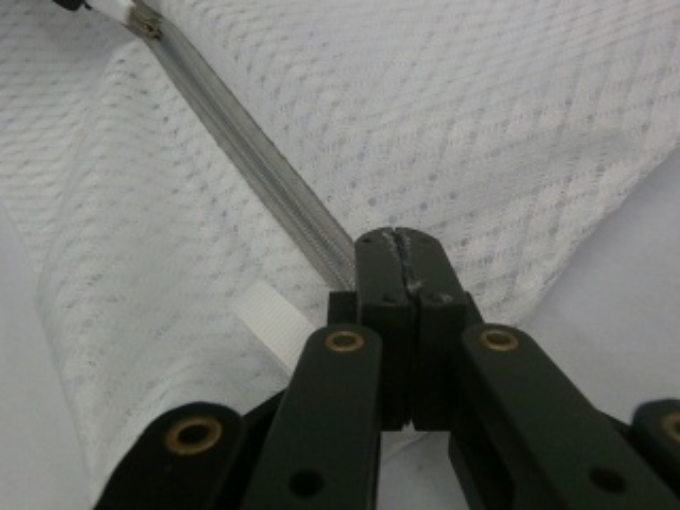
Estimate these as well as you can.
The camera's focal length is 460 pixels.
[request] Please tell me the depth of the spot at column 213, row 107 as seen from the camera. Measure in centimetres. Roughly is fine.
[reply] 16 centimetres
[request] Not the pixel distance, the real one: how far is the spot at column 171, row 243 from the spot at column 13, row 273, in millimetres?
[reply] 63 millimetres
